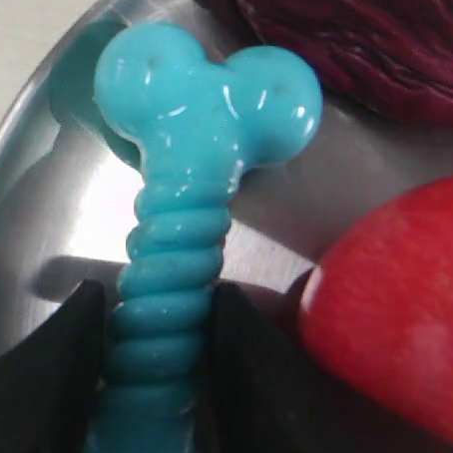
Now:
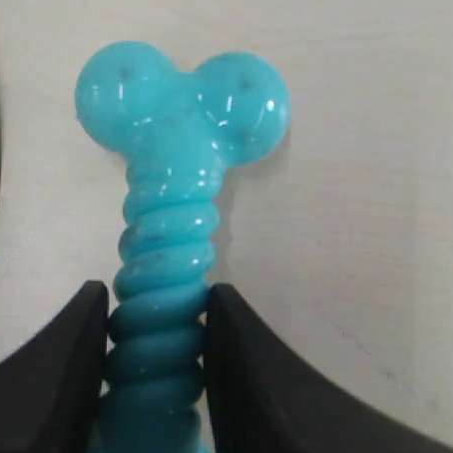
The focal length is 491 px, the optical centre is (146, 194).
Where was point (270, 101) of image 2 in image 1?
moved
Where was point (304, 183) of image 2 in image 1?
out of view
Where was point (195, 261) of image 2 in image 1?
moved
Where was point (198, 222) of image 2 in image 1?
moved
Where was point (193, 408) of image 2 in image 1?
moved
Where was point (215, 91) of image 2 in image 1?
moved
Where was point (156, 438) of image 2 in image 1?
moved
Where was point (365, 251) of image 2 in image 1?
out of view
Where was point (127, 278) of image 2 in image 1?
moved
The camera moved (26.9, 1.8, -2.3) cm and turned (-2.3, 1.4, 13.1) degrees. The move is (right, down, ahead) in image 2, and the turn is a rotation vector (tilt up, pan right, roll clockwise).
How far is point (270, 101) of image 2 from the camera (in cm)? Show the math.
Match in image 1: it moved, so can't triangulate
Estimated depth ≈ 12.9 cm
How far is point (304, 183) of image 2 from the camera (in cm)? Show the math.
Match in image 1: out of view, so can't triangulate
Estimated depth ≈ 15.1 cm
